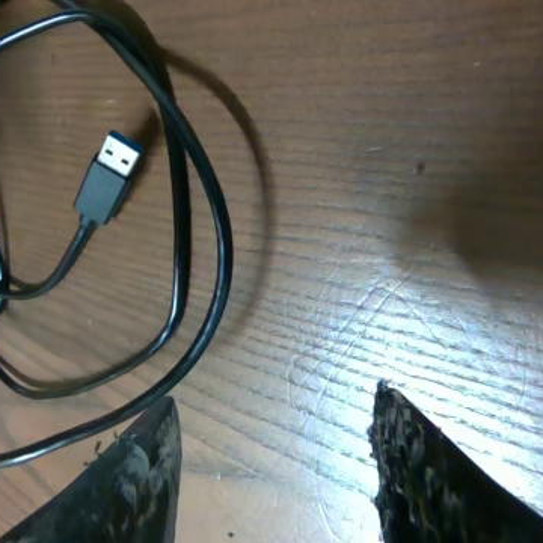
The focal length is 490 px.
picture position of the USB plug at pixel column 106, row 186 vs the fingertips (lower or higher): higher
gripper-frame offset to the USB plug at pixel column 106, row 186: 0.057 m to the left / 0.026 m up / 0.098 m forward
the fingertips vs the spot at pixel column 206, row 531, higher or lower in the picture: higher
